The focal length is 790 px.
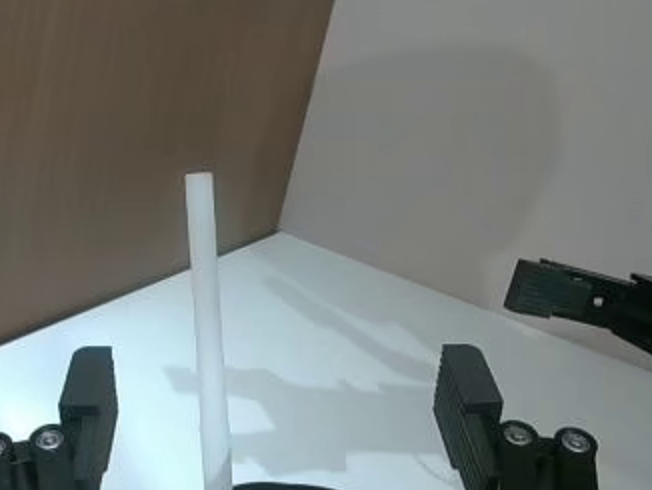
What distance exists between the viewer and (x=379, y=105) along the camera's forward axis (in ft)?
2.797

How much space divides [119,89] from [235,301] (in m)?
0.229

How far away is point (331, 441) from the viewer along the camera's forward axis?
0.518 m

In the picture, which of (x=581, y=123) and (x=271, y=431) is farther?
(x=581, y=123)

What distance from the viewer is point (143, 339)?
0.573 metres

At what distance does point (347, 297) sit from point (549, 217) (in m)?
0.222

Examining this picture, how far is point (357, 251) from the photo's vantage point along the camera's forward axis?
89.9cm

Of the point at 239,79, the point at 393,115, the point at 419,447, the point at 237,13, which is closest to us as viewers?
the point at 419,447

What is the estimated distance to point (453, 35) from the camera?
0.810m

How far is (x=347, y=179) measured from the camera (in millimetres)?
884

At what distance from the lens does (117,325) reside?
58.1 centimetres

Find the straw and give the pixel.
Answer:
[205, 329]

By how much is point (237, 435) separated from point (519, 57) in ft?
1.621

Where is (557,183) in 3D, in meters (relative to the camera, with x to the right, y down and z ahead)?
(0.229, -0.063, 0.810)

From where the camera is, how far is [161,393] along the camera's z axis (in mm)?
511

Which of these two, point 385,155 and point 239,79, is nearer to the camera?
point 239,79

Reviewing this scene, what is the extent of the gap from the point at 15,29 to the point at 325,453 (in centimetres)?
31.7

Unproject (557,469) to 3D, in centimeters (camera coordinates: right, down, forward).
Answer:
(4.6, 4.5, 16.5)
